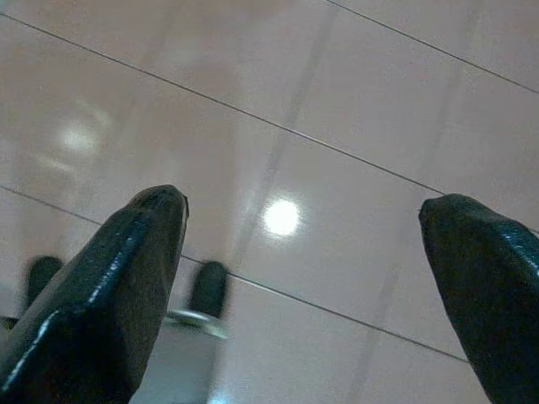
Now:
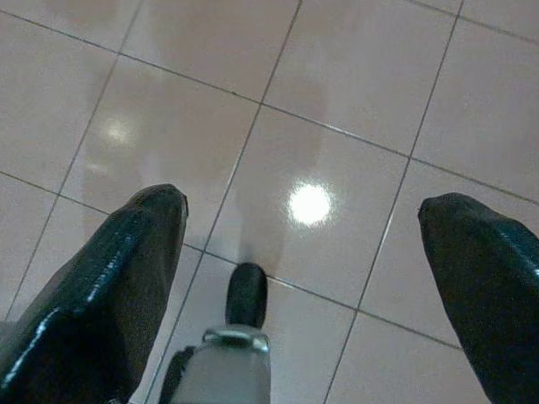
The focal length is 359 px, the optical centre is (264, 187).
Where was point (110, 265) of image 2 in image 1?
on the gripper
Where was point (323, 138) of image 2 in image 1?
[336, 160]
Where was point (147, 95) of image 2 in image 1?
[162, 111]
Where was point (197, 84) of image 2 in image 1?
[213, 103]
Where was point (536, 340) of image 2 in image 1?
on the gripper
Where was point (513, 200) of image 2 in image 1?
hidden
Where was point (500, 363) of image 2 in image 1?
on the gripper
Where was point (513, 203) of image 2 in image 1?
hidden
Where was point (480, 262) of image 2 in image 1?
on the gripper
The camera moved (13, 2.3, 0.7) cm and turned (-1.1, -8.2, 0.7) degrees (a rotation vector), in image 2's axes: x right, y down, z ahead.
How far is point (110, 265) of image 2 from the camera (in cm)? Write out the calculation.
In image 1: it moves with the camera, so can't triangulate
Depth ~ 6.2 cm
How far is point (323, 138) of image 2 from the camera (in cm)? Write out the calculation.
In image 1: (336, 160)
Lens distortion: small
With the camera's turn undone = (336, 160) rotated by (1.1, 8.2, -0.7) degrees = (391, 151)
Disparity in x = 391 - 323 = 68 px
Pixels from centre = 391 - 264 = 127 px
Depth = (focal length * move right - pixels from centre * move ahead) / disparity = (359 * 13 - 127 * 0.7) / 68 = (4667 - 88.9) / 68 = 4578.1 / 68 = 67.3 cm
